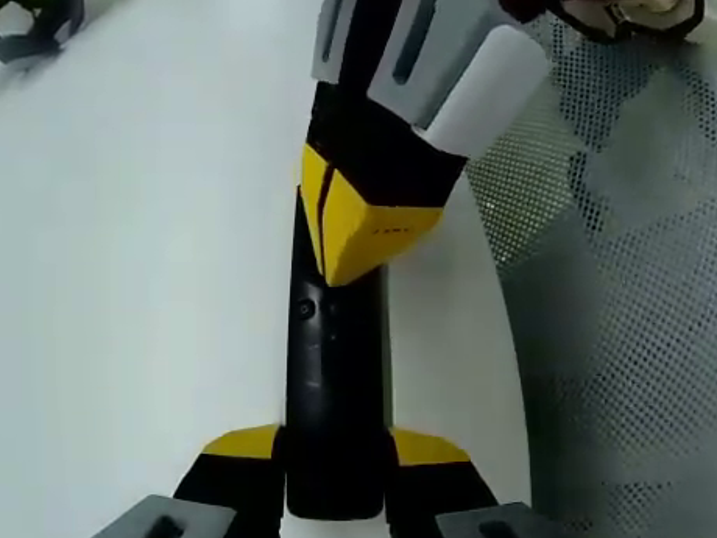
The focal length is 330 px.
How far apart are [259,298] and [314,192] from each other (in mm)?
64

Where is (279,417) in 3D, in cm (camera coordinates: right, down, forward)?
(-3.2, 6.3, 12.6)

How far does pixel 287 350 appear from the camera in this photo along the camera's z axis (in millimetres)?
128

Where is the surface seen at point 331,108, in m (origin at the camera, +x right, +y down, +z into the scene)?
(-0.008, -0.047, 0.089)

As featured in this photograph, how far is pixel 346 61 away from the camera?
0.260 feet

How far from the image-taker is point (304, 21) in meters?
0.24

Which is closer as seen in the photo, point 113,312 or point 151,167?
point 113,312

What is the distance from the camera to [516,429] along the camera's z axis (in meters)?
0.13

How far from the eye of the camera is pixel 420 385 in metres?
0.14

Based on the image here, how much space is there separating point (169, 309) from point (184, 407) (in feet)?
0.15

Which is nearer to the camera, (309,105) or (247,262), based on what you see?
(247,262)

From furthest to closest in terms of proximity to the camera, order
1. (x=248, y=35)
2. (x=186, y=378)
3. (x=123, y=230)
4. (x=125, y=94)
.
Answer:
(x=248, y=35) > (x=125, y=94) > (x=123, y=230) > (x=186, y=378)

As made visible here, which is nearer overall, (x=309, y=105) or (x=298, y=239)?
(x=298, y=239)

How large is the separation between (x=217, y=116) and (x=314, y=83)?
0.232 feet

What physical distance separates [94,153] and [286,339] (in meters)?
0.19

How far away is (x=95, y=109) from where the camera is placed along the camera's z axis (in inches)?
7.14

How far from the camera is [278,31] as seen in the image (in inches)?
9.09

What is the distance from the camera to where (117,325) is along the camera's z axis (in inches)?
5.10

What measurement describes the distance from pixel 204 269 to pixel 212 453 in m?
0.09

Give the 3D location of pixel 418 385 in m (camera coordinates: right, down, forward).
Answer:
(0.027, 0.051, 0.138)

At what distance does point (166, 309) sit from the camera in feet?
0.45

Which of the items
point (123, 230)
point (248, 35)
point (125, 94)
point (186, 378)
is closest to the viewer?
point (186, 378)

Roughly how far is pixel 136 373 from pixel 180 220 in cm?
8.2
